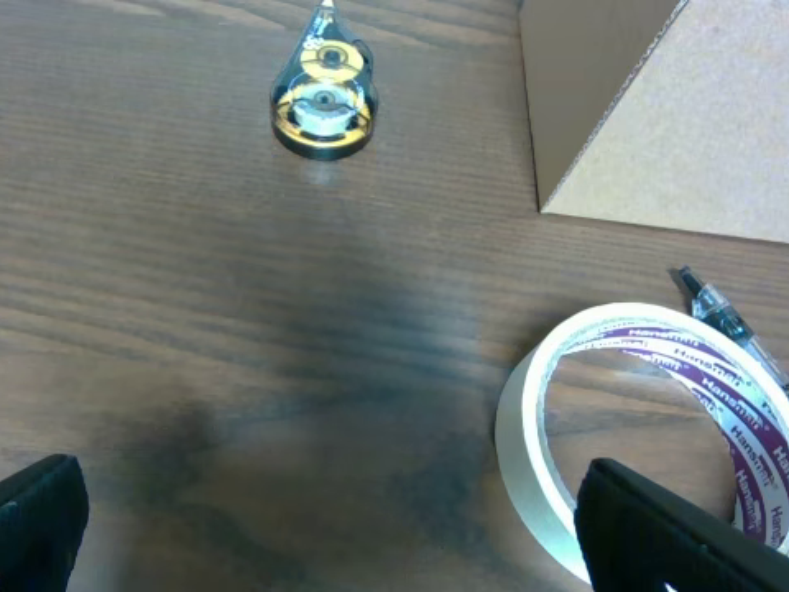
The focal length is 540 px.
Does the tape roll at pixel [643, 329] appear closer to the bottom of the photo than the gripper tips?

No

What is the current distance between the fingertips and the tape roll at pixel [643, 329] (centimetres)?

About 14.1 cm

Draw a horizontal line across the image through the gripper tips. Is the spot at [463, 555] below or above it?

Below

